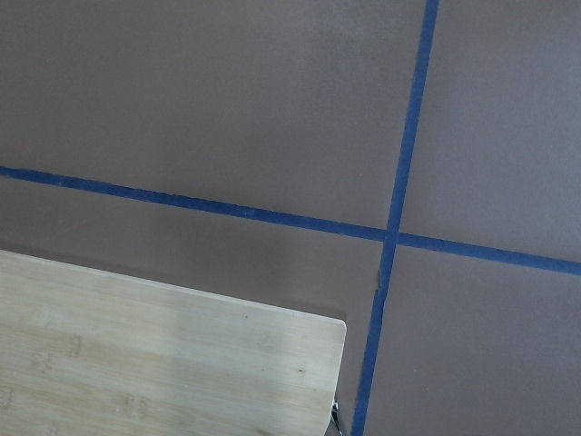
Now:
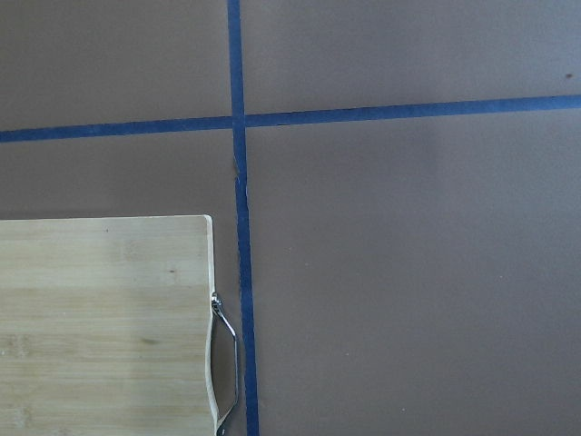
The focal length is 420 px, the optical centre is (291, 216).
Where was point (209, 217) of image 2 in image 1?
[345, 324]
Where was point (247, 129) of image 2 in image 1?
[398, 246]
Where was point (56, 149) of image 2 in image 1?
[208, 222]
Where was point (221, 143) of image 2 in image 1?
[369, 253]
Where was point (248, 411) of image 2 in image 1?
out of view
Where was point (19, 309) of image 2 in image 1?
[143, 372]
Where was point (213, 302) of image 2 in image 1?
[334, 408]
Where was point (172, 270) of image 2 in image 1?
[300, 369]
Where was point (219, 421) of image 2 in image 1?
out of view
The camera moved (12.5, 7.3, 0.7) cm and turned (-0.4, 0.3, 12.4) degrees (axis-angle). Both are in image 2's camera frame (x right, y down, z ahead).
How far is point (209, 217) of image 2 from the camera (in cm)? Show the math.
Match in image 1: (345, 324)
Lens distortion: small
With the camera's turn undone = (345, 324) rotated by (0.4, -0.3, -12.4) degrees = (364, 307)
Disparity in x = 364 - 209 = 155 px
Pixels from centre = 364 - 291 = 73 px
Depth = (focal length * move right - pixels from centre * move ahead) / disparity = (420 * 12.5 - 73 * 0.7) / 155 = (5250 - 51.1) / 155 = 5198.9 / 155 = 33.5 cm
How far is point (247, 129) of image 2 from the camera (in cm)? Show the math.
Match in image 1: (398, 246)
Lens distortion: small
With the camera's turn undone = (398, 246) rotated by (0.4, -0.3, -12.4) degrees = (399, 220)
Disparity in x = 399 - 247 = 152 px
Pixels from centre = 399 - 291 = 108 px
Depth = (focal length * move right - pixels from centre * move ahead) / disparity = (420 * 12.5 - 108 * 0.7) / 152 = (5250 - 75.6) / 152 = 5174.4 / 152 = 34.0 cm
